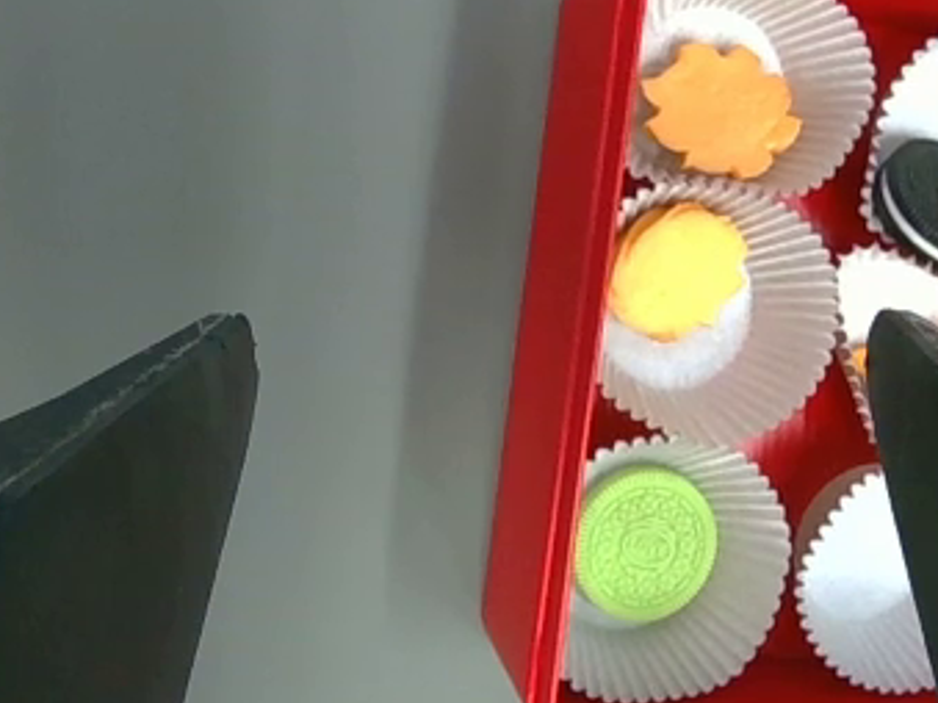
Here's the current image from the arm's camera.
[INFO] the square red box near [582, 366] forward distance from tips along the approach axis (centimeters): 5.4
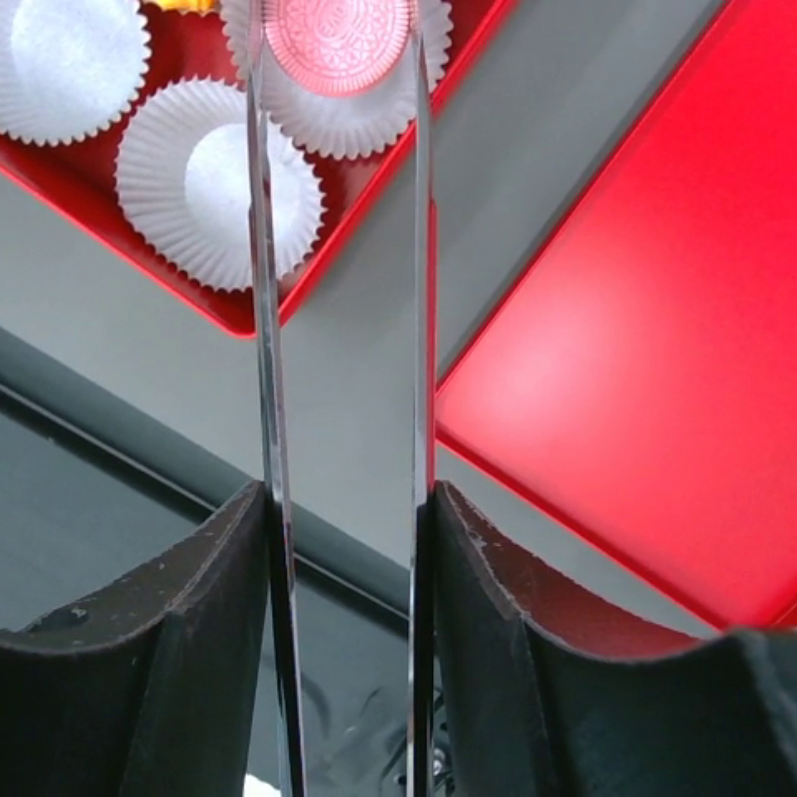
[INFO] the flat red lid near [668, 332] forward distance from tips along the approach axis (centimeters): 11.3
